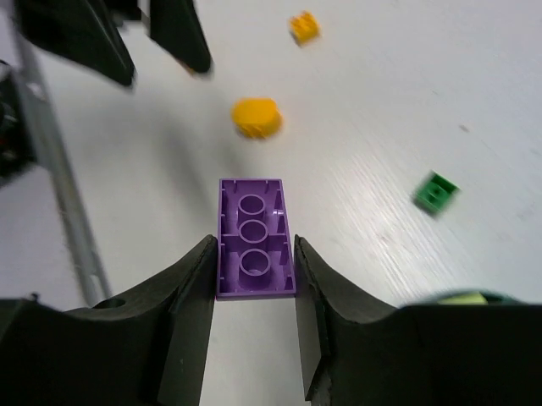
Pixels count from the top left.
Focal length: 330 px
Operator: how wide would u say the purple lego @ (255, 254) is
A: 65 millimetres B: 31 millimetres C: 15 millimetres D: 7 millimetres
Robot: B: 31 millimetres
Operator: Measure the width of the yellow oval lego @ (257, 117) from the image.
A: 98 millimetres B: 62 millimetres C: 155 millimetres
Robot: B: 62 millimetres
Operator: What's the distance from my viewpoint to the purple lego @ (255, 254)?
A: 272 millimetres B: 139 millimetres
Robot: B: 139 millimetres
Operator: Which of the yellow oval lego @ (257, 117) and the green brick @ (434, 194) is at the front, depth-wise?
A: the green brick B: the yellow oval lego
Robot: A: the green brick
